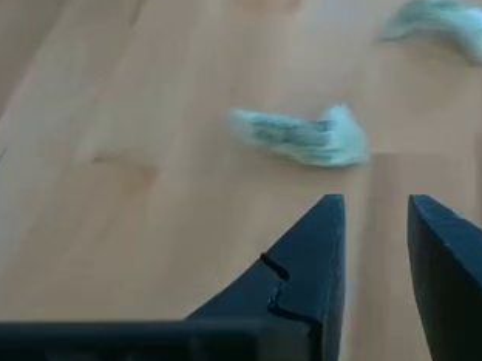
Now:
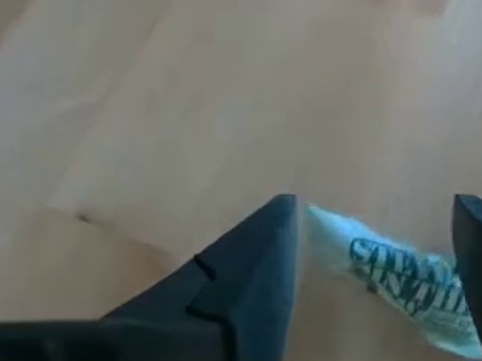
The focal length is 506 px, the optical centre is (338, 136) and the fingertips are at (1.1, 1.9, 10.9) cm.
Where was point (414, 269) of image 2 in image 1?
[287, 124]
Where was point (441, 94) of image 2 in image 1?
[303, 50]
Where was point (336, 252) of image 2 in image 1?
[244, 128]
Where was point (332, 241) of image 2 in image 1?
[242, 123]
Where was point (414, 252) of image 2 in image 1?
[288, 118]
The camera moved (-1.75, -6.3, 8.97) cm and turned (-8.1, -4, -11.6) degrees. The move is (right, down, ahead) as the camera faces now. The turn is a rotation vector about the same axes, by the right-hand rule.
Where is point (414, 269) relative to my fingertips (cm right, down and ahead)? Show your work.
Match in image 1: (287, 124)
Lens distortion: small
Without the rotation = (287, 124) rotated by (8.1, 4, 11.6) degrees = (333, 46)
Parallax in y = 46 - 269 = -223 px
Pixels from centre = 46 - 136 = -90 px
Depth = (focal length * move down - pixels from centre * move ahead) / parallax = (506 * (-6.3) - (-90) * 8.97) / (-223) = (-3187.8 - (-807.3)) / (-223) = -2380.5 / (-223) = 10.7 cm
Right of the camera = (x - centre x) * depth / focal length = (414 - 338) * 10.7 / 506 = 1.6 cm
Down from the camera = (y - centre y) * depth / focal length = (269 - 136) * 10.7 / 506 = 2.8 cm
From the fingertips = (right, down, depth) - fingertips = (1.6, 2.8, 10.7) - (1.1, 1.9, 10.9) = (0.5, 0.9, -0.2) cm
Between the fingers? yes
